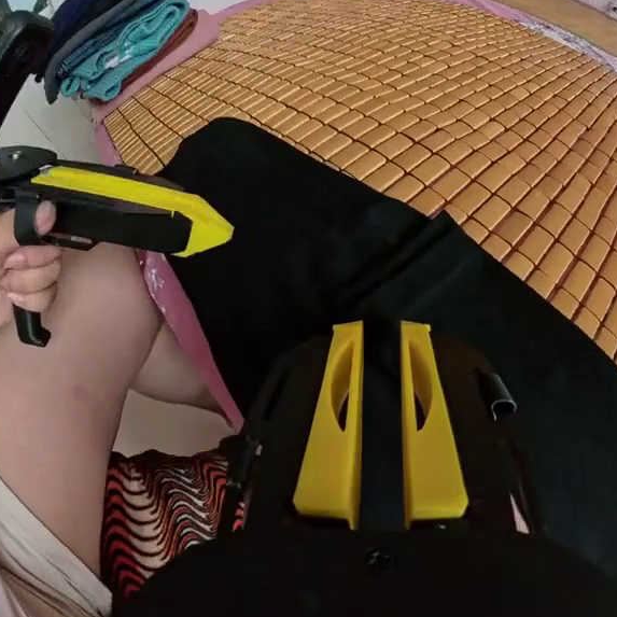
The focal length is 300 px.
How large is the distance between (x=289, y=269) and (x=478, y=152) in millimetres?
242

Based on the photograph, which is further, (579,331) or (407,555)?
(579,331)

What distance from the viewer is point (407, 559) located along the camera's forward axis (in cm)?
4.0

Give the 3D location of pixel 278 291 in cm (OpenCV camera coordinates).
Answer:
(-2.4, -1.4, 24.3)

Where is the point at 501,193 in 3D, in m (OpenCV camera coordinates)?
(0.182, -0.118, 0.245)

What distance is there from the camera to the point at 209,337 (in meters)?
0.262

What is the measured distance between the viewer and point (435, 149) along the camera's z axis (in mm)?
281

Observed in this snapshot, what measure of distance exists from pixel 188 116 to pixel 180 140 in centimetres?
6.6

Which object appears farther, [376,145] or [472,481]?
[376,145]

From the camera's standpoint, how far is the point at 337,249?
0.242 metres

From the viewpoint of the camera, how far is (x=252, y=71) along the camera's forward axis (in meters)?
0.438

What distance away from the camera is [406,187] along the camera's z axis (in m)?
0.269

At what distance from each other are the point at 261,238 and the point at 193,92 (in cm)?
41.2

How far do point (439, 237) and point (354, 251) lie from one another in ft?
0.228

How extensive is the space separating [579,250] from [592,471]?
199 mm

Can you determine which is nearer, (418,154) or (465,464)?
(465,464)

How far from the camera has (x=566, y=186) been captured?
232 millimetres

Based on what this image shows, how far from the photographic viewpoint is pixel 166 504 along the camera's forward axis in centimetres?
26.7

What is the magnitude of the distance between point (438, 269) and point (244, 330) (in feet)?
0.520

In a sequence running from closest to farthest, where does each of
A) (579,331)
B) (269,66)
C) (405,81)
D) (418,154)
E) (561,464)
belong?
1. (561,464)
2. (579,331)
3. (418,154)
4. (405,81)
5. (269,66)

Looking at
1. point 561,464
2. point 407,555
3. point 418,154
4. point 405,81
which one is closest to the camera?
point 407,555

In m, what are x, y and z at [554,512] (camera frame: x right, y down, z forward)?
(0.155, 0.138, 0.127)

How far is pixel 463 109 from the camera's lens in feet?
0.994
